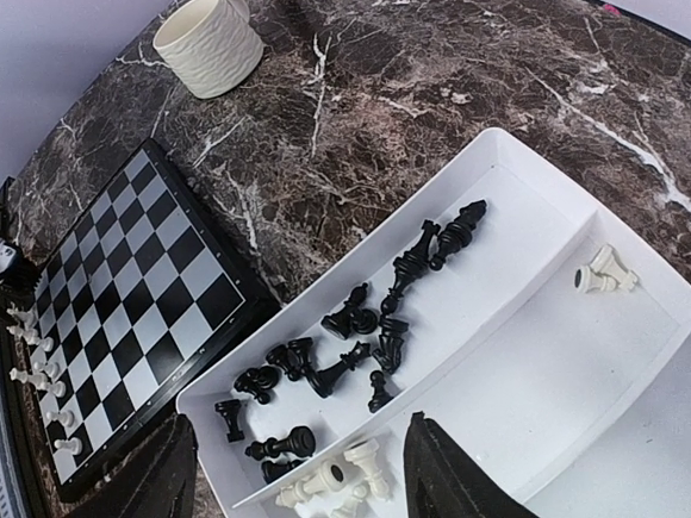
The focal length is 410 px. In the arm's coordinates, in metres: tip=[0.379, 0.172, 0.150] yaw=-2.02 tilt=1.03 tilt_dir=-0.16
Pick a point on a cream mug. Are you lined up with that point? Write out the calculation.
Cream mug: pixel (207, 43)
Spot straight below the gripper: (407, 438)
Error right in the picture ≈ -0.135 m
Error up in the picture ≈ 0.350 m
Picture right, in the arm's axes = (cos(yaw), sin(yaw)) = (cos(-2.02), sin(-2.02)) = (-0.434, -0.901)
Picture up, in the arm's axes = (-sin(yaw), cos(yaw)) = (0.901, -0.434)
Move = error right · picture right + error up · picture up = -0.135 · (-0.434, -0.901) + 0.350 · (0.901, -0.434) = (0.374, -0.030) m
New position = tip + move = (0.379, 0.172) + (0.374, -0.030) = (0.753, 0.142) m
Length of the move = √(0.374² + (-0.030)²) = 0.375 m
Lined up (within 0.02 m)? 0.375 ≥ 0.02, so no
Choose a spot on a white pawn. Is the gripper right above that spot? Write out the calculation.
White pawn: pixel (361, 454)
Spot straight below the gripper: (407, 438)
Error right in the picture ≈ -0.024 m
Error up in the picture ≈ -0.007 m
Picture right, in the arm's axes = (cos(yaw), sin(yaw)) = (cos(-2.02), sin(-2.02)) = (-0.434, -0.901)
Picture up, in the arm's axes = (-sin(yaw), cos(yaw)) = (0.901, -0.434)
Move = error right · picture right + error up · picture up = -0.024 · (-0.434, -0.901) + (-0.007) · (0.901, -0.434) = (0.004, 0.025) m
New position = tip + move = (0.379, 0.172) + (0.004, 0.025) = (0.383, 0.197) m
Length of the move = √(0.004² + 0.025²) = 0.025 m
Lined up (within 0.02 m)? 0.025 ≥ 0.02, so no
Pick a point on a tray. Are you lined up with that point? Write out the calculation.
Tray: pixel (533, 370)
Spot straight below the gripper: (407, 438)
Error right in the picture ≈ 0.073 m
Error up in the picture ≈ 0.026 m
Picture right, in the arm's axes = (cos(yaw), sin(yaw)) = (cos(-2.02), sin(-2.02)) = (-0.434, -0.901)
Picture up, in the arm's axes = (-sin(yaw), cos(yaw)) = (0.901, -0.434)
Move = error right · picture right + error up · picture up = 0.073 · (-0.434, -0.901) + 0.026 · (0.901, -0.434) = (-0.008, -0.077) m
New position = tip + move = (0.379, 0.172) + (-0.008, -0.077) = (0.371, 0.095) m
Length of the move = √((-0.008)² + (-0.077)²) = 0.077 m
Lined up (within 0.02 m)? 0.077 ≥ 0.02, so no
